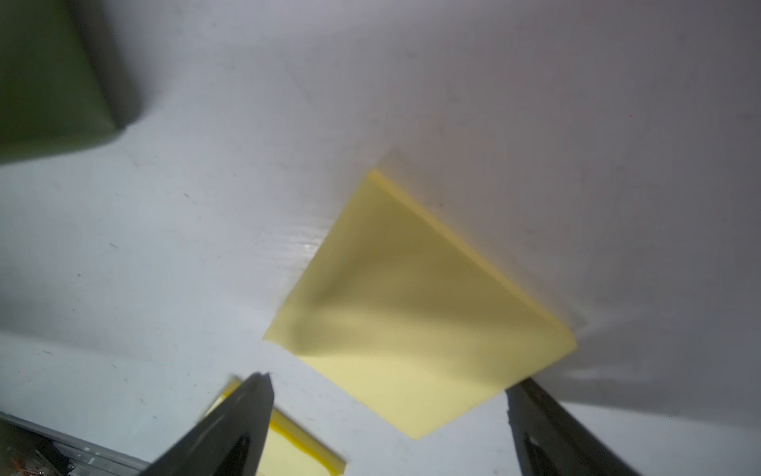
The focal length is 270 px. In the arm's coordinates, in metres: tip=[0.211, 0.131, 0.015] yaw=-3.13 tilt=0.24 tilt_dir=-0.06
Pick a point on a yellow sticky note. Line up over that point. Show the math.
Yellow sticky note: at (400, 314)
Going straight down, the gripper lands at: (389, 367)
Error right in the picture: about 0.004 m
Error up in the picture: about 0.025 m
Picture right, in the arm's axes = (cos(yaw), sin(yaw)) = (cos(-3.13), sin(-3.13)) = (-1.000, -0.012)
Picture up, in the arm's axes = (-sin(yaw), cos(yaw)) = (0.012, -1.000)
Move = error right * picture right + error up * picture up = 0.004 * (-1.000, -0.012) + 0.025 * (0.012, -1.000) = (-0.004, -0.025) m
Target = tip + move = (0.211, 0.131) + (-0.004, -0.025) = (0.207, 0.106) m
Distance to move = sqrt((-0.004)^2 + (-0.025)^2) = 0.025 m
Lined up before the move (within 0.02 m)? 0.025 >= 0.02, so no
